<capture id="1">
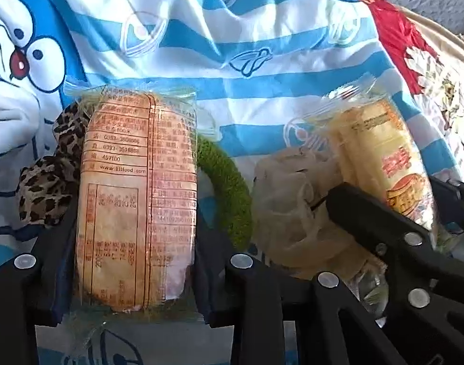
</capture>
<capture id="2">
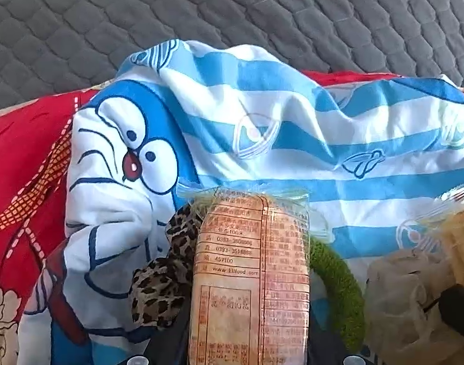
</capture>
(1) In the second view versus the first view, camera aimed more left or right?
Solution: Left.
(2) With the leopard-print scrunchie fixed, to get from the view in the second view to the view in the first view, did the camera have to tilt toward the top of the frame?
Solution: No.
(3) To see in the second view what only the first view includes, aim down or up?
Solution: Down.
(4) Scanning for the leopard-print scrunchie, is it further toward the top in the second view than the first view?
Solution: No.
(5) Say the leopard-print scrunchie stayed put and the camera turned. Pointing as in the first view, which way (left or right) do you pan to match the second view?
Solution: Left.
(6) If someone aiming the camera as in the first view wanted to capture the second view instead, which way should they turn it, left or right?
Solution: Left.
